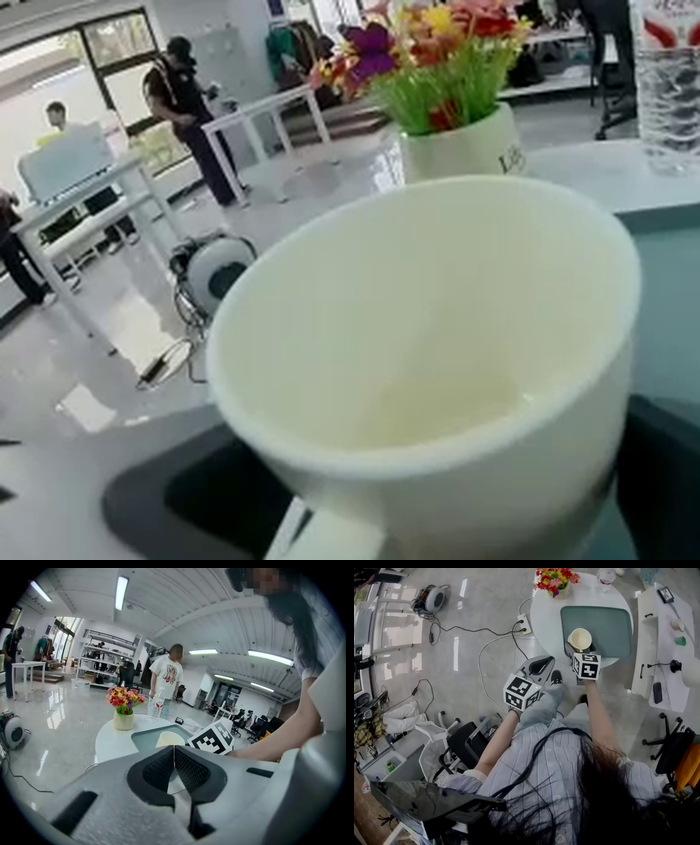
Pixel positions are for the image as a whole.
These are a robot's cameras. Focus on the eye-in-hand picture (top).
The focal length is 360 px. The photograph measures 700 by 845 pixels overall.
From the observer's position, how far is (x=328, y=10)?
452.8 cm

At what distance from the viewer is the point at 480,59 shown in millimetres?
233

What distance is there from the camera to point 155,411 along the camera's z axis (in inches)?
56.39

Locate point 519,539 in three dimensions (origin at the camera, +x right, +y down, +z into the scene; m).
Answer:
(0.028, 0.049, 0.057)

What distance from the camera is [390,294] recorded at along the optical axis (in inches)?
4.11

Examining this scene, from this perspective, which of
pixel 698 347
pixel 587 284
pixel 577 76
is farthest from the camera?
pixel 577 76

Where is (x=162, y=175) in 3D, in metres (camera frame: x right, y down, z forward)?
(-2.186, -1.122, 4.087)

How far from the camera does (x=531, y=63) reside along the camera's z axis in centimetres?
270.7

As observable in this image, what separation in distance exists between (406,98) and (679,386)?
0.261 m

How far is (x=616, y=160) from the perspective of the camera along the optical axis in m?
0.272

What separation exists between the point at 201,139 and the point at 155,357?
1896 mm

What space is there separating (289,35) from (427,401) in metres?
5.423

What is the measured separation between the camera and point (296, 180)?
3.179m

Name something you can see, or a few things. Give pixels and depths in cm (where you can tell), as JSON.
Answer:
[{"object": "cream cup", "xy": [439, 365], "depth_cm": 10.9}, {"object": "clear water bottle", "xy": [671, 49]}]

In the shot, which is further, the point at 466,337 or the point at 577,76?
the point at 577,76

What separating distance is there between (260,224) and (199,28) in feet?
10.677

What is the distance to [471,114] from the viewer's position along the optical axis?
0.274 meters

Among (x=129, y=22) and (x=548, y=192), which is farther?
(x=129, y=22)
